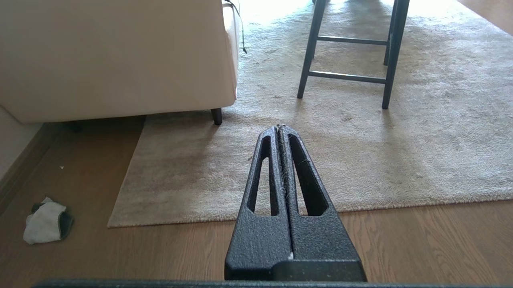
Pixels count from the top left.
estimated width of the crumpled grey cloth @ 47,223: 13.3 cm
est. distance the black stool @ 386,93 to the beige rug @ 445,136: 26.9 cm
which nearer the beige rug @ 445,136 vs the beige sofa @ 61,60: the beige sofa
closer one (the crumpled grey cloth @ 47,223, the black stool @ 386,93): the crumpled grey cloth
